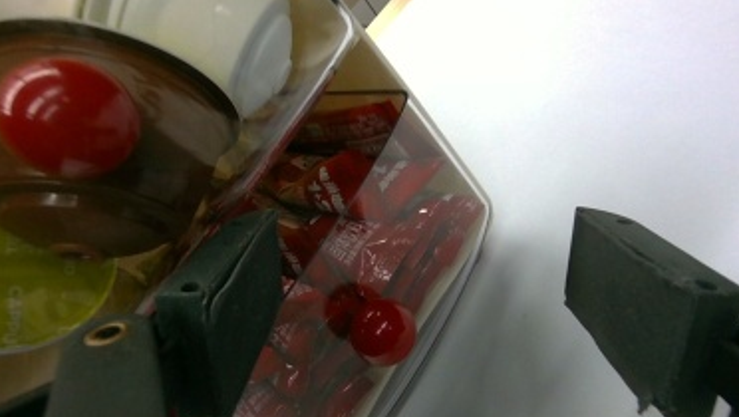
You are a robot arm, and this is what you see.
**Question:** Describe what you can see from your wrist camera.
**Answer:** A clear-sided container holding many shiny red packets sits on a white surface, with your two dark gripper fingers in the foreground. Shiny round red knobs show on its transparent covers. On the left, a round green item and some white cup-like items can also be seen.

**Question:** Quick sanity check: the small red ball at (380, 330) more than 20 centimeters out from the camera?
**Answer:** no

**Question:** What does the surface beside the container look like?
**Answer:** It is a plain, smooth white surface.

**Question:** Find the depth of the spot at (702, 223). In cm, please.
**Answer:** 13.3 centimeters

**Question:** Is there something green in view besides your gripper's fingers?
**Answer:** Yes, a round green item.

